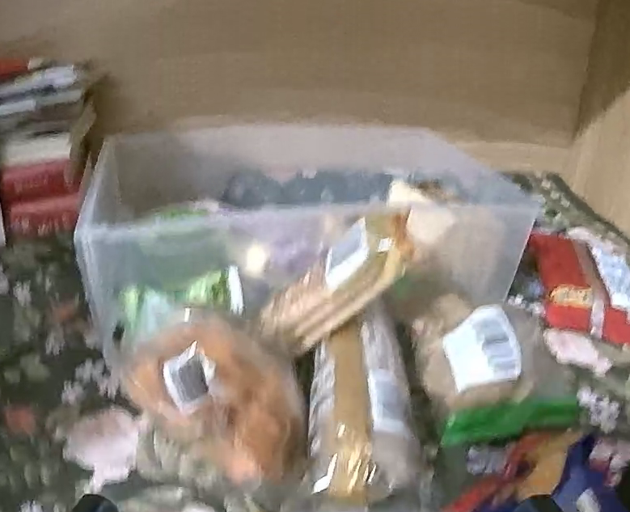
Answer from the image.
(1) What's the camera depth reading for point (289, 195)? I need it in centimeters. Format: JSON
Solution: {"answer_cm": 44.2}
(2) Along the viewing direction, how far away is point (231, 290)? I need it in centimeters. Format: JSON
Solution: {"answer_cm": 22.0}
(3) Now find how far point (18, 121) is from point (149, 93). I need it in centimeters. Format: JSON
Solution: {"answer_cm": 14.1}
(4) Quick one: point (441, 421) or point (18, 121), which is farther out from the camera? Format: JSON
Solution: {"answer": "point (18, 121)"}
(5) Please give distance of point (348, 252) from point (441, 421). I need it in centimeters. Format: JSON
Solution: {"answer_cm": 8.0}
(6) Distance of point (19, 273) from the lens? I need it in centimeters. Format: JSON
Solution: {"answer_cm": 26.9}
